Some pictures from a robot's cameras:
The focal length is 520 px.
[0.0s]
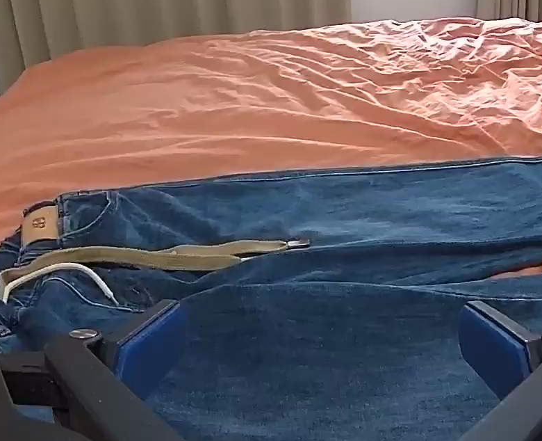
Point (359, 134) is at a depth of 717 millimetres.
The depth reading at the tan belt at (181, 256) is 500 millimetres.
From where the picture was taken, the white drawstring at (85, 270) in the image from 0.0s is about 463 millimetres away.
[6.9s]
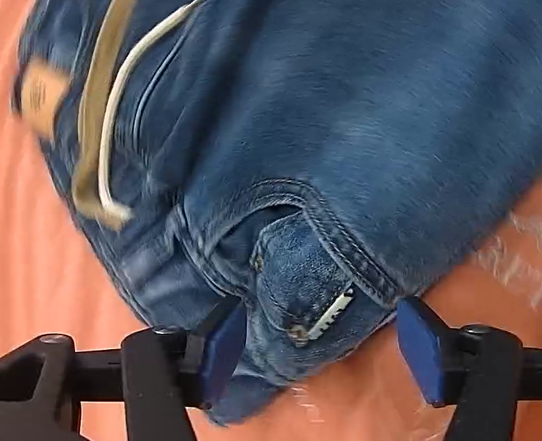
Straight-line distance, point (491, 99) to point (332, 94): 69 millimetres.
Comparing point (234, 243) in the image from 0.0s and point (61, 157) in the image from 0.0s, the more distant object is point (61, 157) in the image from 0.0s.
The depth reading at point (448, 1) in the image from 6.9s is 176 millimetres.
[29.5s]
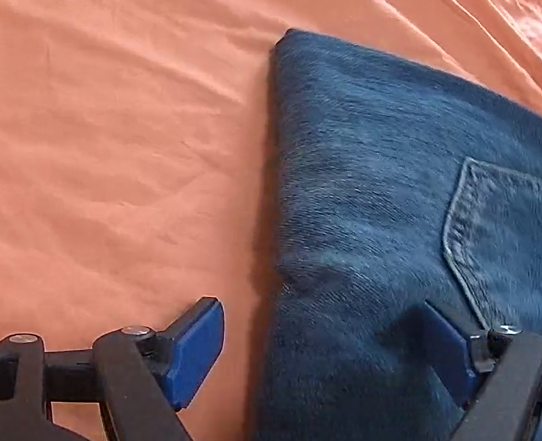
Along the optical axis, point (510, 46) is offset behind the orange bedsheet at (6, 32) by 221 millimetres.
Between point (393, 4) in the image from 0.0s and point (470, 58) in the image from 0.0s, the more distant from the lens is point (393, 4) in the image from 0.0s.
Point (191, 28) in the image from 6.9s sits 242 millimetres from the camera.
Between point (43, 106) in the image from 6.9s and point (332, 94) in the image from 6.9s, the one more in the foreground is point (332, 94) in the image from 6.9s.
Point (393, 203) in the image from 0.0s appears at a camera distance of 579 millimetres.
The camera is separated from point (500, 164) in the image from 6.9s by 173 millimetres.
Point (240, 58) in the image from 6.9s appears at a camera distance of 240 millimetres.
